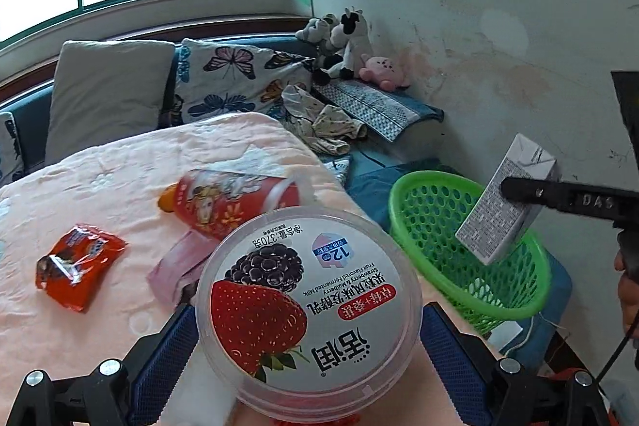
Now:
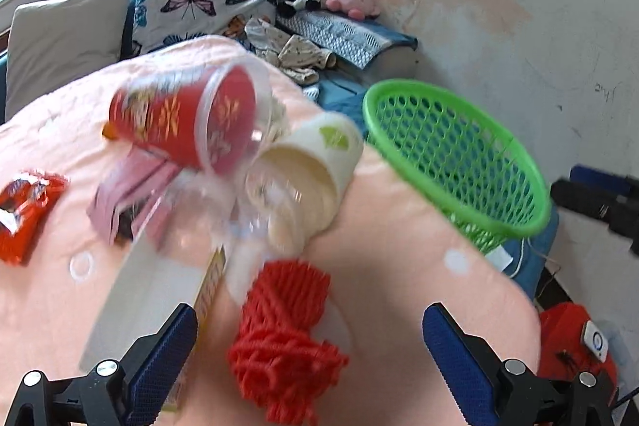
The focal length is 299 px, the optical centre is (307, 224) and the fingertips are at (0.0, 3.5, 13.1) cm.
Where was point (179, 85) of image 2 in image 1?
[241, 191]
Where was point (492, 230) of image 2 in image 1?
[491, 315]
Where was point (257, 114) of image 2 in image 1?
[301, 212]
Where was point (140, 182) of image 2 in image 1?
[199, 263]
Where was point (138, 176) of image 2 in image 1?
[197, 257]
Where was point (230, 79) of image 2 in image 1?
[286, 191]
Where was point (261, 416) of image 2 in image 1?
out of view
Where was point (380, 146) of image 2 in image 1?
[400, 240]
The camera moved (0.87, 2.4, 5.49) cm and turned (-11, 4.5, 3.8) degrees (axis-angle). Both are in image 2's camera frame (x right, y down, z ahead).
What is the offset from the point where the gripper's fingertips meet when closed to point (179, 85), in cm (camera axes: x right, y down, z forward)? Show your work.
Same point in image 1: (241, 191)
Lens distortion: too large to triangulate
Depth by eye: about 16.1 cm
Right of the camera: about -8.1 cm
Down from the camera: about -8.8 cm
From the fingertips = (right, down, depth) - fingertips = (-8.1, -8.8, 16.1) - (0.0, 3.5, 13.1) = (-8.1, -12.3, 3.0) cm
Would the fingertips close on that exact spot? no
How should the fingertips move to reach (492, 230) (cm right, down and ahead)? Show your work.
Same point in image 1: (491, 315)
Lens distortion: too large to triangulate
Depth by eye: about 22.8 cm
Right of the camera: about 16.5 cm
Down from the camera: about 0.6 cm
From the fingertips = (right, down, depth) - fingertips = (16.5, 0.6, 22.8) - (0.0, 3.5, 13.1) = (16.5, -2.9, 9.7) cm
Would the fingertips close on that exact spot? no
